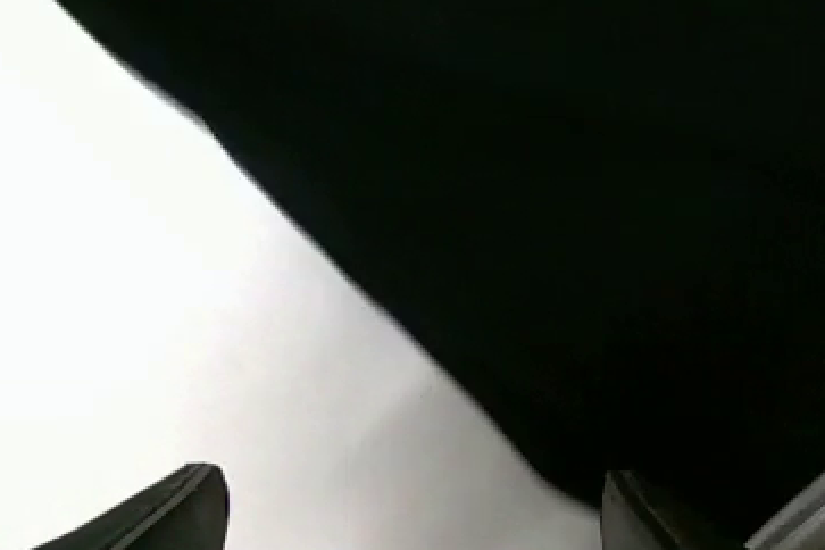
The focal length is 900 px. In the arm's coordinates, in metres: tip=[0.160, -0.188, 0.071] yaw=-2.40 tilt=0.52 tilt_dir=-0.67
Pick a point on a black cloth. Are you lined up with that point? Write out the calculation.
Black cloth: pixel (721, 135)
Where the gripper would land: (443, 358)
Gap right in the image ~ 0.057 m
Gap up in the image ~ 0.052 m
Image right, in the arm's axes = (cos(yaw), sin(yaw)) = (cos(-2.40), sin(-2.40)) = (-0.737, -0.675)
Image up, in the arm's axes = (-sin(yaw), cos(yaw)) = (0.675, -0.737)
Move = gap right * image right + gap up * image up = 0.057 * (-0.737, -0.675) + 0.052 * (0.675, -0.737) = (-0.007, -0.077) m
Goal = tip + move = (0.160, -0.188) + (-0.007, -0.077) = (0.153, -0.265) m
Length of the move = sqrt((-0.007)**2 + (-0.077)**2) = 0.077 m
Lined up (within 0.02 m)? 0.077 >= 0.02, so no
